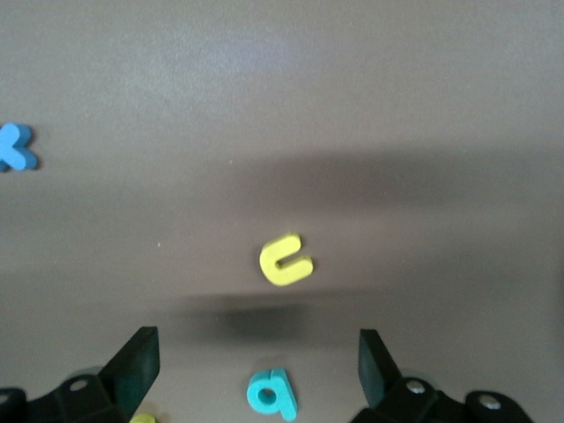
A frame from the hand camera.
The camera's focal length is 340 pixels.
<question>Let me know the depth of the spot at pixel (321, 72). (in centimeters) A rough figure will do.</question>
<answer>16 centimeters</answer>
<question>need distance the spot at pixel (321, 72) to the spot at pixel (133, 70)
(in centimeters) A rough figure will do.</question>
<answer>9 centimeters</answer>
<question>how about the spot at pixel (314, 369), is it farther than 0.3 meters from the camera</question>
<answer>no</answer>
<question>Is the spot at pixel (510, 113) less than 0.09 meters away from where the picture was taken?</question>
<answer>no</answer>
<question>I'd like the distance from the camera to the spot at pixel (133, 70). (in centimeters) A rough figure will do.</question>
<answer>16 centimeters</answer>
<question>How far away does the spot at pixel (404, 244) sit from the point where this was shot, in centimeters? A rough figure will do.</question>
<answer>18 centimeters</answer>
